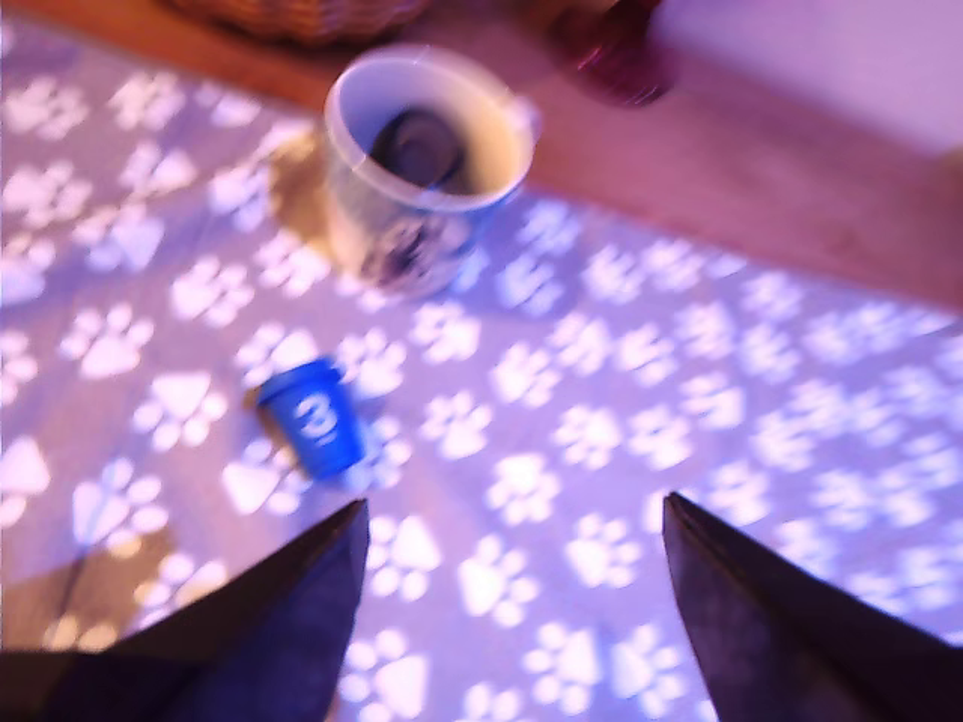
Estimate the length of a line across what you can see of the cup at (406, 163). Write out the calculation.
True span: about 7.6 cm
Opposite edges: (325, 107), (488, 220)
Span in the image = sqrt((488 - 325)^2 + (220 - 107)^2) = 198 px
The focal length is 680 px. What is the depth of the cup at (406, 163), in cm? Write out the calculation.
Distance = focal length * true span / span in the image = 680 * 7.6 / 198 = 26.1 cm
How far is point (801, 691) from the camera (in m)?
0.078
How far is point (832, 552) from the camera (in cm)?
33.6
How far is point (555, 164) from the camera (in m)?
0.407
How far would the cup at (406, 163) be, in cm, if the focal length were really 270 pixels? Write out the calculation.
Distance = focal length * true span / span in the image = 270 * 7.6 / 198 = 10.4 cm
